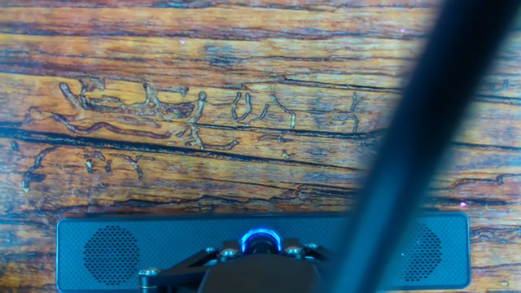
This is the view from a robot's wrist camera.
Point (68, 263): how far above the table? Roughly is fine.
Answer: 6 centimetres
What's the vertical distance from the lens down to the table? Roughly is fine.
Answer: 33 centimetres
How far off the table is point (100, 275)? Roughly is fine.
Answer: 6 centimetres
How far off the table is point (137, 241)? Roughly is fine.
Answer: 6 centimetres
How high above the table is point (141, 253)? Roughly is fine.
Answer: 6 centimetres
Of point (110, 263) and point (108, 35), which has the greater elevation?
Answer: point (110, 263)
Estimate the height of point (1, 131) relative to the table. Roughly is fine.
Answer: 0 centimetres
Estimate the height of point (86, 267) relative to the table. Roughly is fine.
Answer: 6 centimetres
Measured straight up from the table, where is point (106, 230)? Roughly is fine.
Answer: 6 centimetres
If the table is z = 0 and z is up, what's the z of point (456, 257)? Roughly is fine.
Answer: 6 centimetres
